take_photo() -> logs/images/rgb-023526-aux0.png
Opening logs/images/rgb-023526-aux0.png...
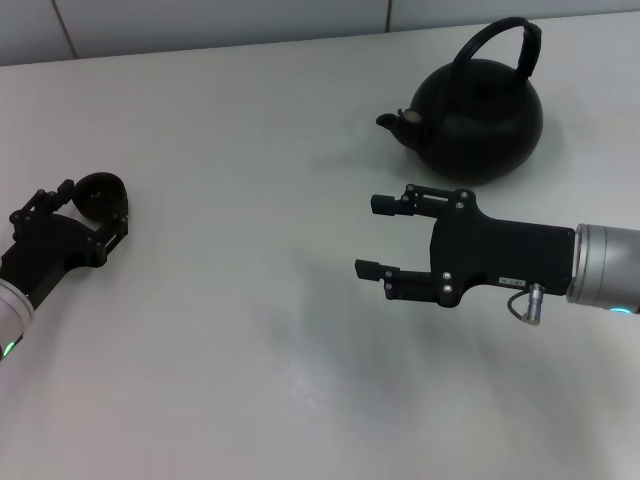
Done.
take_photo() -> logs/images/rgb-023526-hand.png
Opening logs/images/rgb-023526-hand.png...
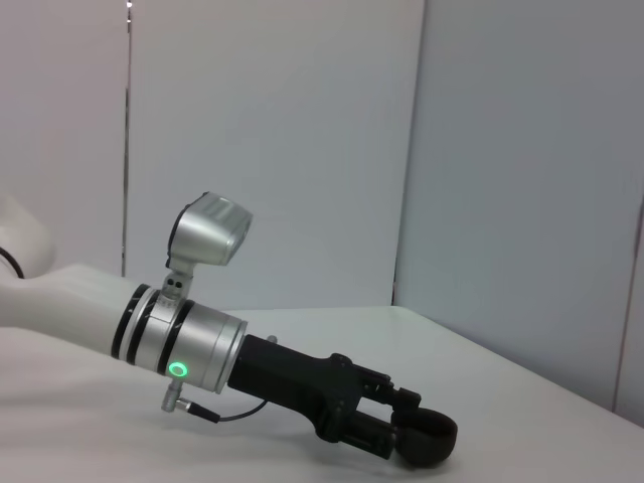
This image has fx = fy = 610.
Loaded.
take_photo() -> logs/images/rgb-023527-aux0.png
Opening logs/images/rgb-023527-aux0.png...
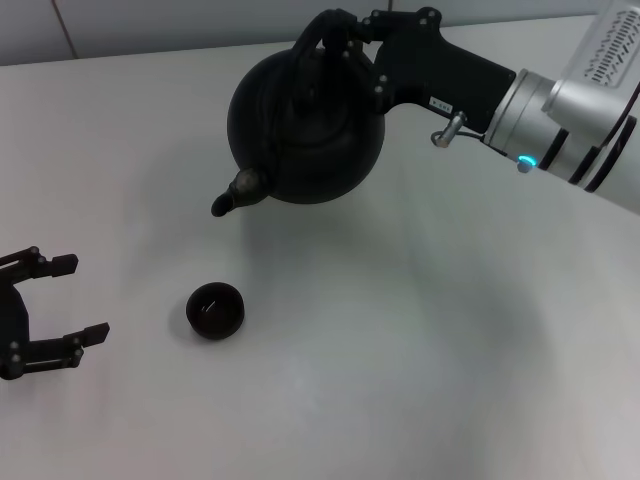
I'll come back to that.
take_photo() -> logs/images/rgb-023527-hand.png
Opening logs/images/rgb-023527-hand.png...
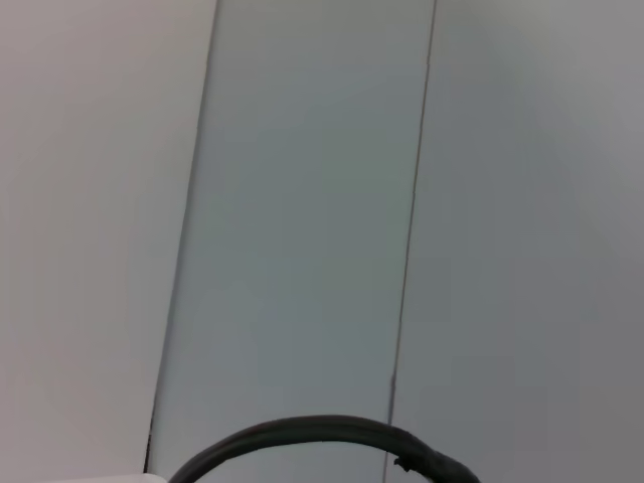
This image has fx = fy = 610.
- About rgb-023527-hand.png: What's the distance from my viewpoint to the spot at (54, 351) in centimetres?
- Approximately 73.0 cm.
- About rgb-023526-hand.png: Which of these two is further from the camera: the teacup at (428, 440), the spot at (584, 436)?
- The spot at (584, 436).
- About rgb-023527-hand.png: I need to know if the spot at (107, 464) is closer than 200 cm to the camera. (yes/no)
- Yes.
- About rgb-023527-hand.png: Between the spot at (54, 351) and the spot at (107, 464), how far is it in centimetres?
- Approximately 16.6 cm.
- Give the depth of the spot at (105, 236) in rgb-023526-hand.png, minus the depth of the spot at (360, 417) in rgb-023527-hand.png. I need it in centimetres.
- 17.4 cm.
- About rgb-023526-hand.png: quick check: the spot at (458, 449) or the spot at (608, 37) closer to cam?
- The spot at (458, 449).
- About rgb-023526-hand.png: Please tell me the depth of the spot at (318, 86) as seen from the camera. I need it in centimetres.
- Approximately 83.2 cm.
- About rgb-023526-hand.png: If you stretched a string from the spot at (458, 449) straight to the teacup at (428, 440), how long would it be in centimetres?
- Approximately 6.4 cm.
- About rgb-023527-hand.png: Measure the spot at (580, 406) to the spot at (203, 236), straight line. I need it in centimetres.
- Approximately 51.2 cm.
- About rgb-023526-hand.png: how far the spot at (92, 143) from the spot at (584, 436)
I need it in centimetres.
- Approximately 61.3 cm.
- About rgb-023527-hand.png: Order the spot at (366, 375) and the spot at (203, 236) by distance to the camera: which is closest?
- The spot at (366, 375).
